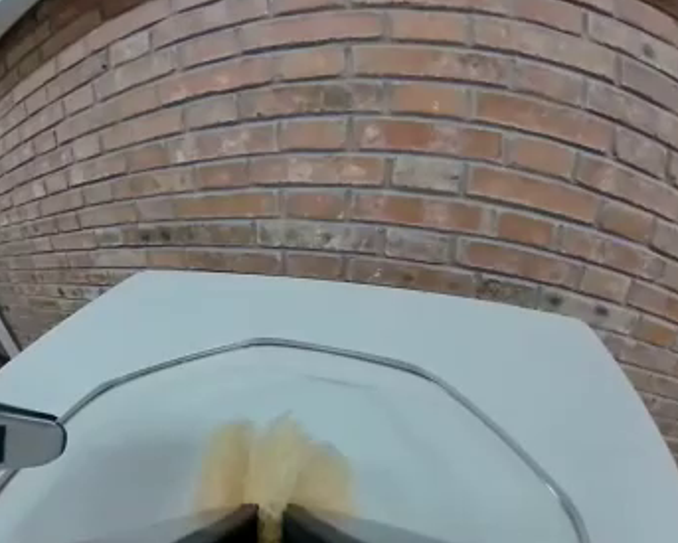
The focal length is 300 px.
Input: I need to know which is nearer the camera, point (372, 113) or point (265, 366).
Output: point (265, 366)
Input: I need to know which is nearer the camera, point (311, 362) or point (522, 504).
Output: point (522, 504)
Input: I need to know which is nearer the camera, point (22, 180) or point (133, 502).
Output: point (133, 502)
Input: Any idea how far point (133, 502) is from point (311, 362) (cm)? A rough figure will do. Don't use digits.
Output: twenty-one centimetres
